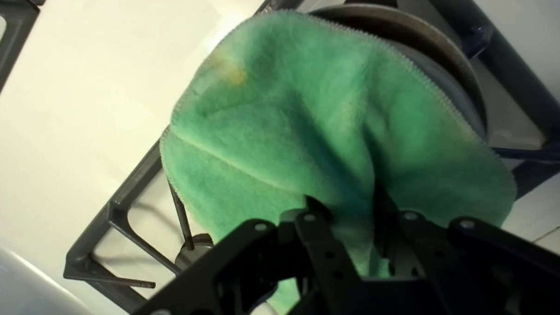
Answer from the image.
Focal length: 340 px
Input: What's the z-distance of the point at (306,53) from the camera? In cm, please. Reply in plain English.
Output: The point at (306,53) lies at roughly 14.5 cm from the camera.
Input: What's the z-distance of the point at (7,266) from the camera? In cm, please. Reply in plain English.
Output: The point at (7,266) lies at roughly 41.3 cm from the camera.
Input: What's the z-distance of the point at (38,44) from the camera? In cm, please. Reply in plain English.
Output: The point at (38,44) lies at roughly 30.2 cm from the camera.
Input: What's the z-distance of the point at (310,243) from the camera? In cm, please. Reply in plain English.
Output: The point at (310,243) lies at roughly 10.2 cm from the camera.
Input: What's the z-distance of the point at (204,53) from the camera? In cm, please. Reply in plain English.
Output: The point at (204,53) lies at roughly 28.6 cm from the camera.
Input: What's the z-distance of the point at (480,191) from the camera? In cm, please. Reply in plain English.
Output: The point at (480,191) lies at roughly 16.0 cm from the camera.
